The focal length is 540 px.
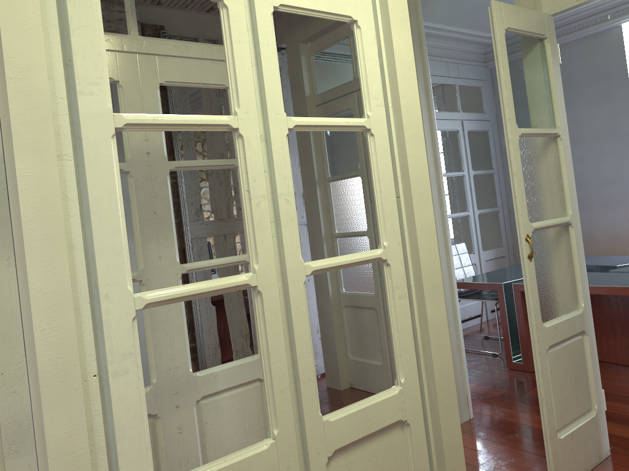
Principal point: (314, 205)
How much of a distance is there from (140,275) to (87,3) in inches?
45.9

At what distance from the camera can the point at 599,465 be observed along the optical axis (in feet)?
8.44

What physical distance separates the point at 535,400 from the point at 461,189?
2707 mm

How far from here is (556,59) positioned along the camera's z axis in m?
2.68

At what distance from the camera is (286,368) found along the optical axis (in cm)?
152

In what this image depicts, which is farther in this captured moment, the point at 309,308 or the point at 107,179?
the point at 309,308

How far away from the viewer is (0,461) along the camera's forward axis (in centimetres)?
182

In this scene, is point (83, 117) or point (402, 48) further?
point (402, 48)

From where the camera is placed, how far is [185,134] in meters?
3.99

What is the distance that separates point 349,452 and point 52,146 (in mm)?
1204

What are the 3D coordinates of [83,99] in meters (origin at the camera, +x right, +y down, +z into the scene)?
(-0.53, -0.24, 1.26)

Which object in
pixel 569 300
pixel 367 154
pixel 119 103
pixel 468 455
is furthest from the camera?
pixel 367 154

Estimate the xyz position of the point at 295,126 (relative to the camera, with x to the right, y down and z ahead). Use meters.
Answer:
(-0.06, -0.24, 1.63)

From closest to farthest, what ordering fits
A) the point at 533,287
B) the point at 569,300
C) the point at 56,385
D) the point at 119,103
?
the point at 56,385
the point at 119,103
the point at 533,287
the point at 569,300

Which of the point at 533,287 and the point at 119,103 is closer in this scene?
the point at 119,103

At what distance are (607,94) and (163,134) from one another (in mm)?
4655

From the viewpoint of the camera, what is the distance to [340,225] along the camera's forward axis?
4105 mm

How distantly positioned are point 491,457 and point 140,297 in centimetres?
225

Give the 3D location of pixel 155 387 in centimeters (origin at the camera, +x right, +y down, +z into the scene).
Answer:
(-63, 72, 215)

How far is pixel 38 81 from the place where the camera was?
1.16 m

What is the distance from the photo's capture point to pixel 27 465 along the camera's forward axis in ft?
6.08

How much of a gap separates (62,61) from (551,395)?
2330 mm

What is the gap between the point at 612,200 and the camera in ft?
17.5
